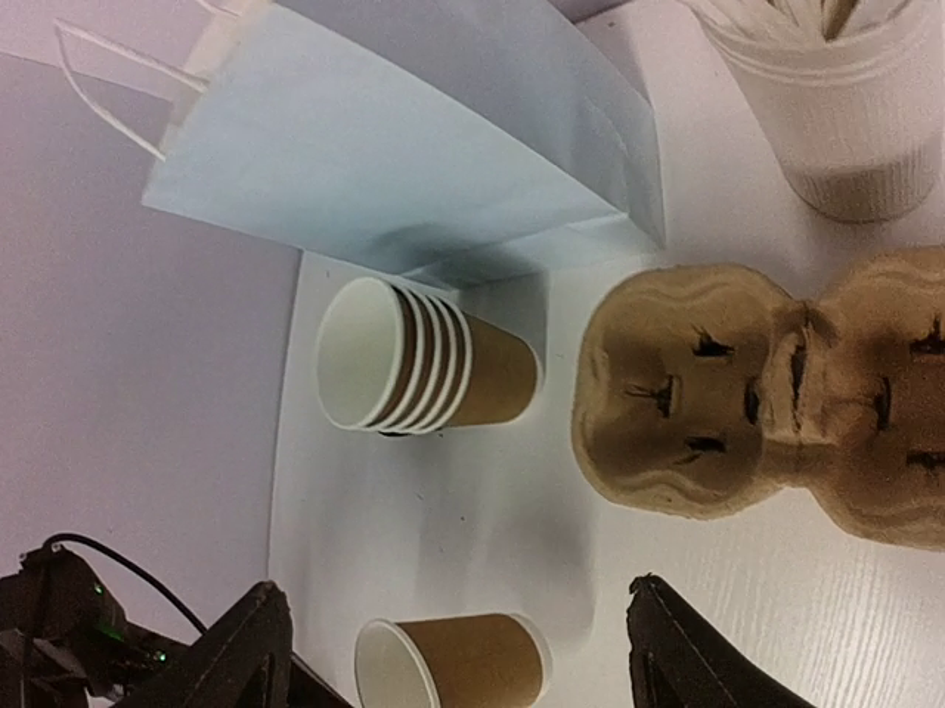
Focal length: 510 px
In this image, the cup located at (488, 660) sits on the gripper's right.
Moving straight along its axis, the tool tip reaches the level of the cup located at (488, 660) after 71 millimetres.
The bag located at (458, 143) lies roughly 185 millimetres from the fingertips.
